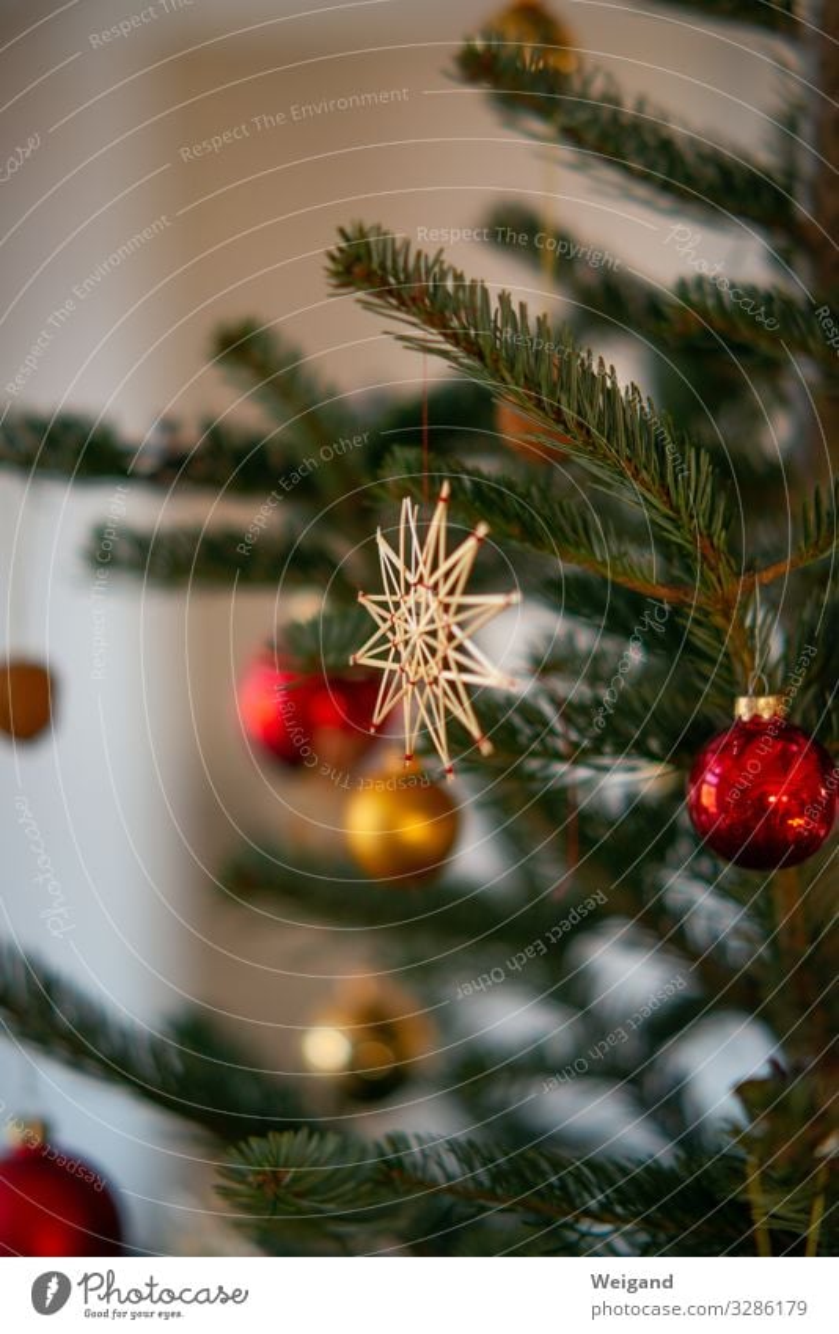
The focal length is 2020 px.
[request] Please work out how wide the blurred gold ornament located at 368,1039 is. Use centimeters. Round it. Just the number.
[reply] 6
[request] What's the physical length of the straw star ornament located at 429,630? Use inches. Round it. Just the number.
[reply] 4
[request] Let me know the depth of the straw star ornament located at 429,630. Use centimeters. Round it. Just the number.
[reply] 72
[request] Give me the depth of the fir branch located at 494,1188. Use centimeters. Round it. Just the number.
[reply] 67
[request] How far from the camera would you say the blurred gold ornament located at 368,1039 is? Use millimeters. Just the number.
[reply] 1066
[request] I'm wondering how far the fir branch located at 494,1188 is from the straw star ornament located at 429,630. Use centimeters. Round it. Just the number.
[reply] 19
